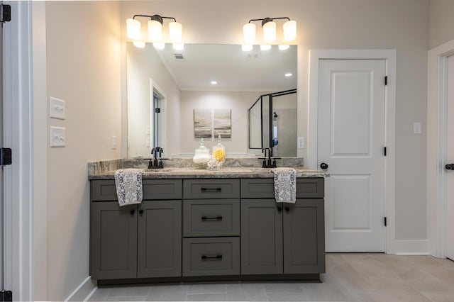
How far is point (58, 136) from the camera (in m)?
1.494
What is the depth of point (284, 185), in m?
1.907
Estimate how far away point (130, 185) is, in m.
1.860
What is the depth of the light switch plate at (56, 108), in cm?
149.1
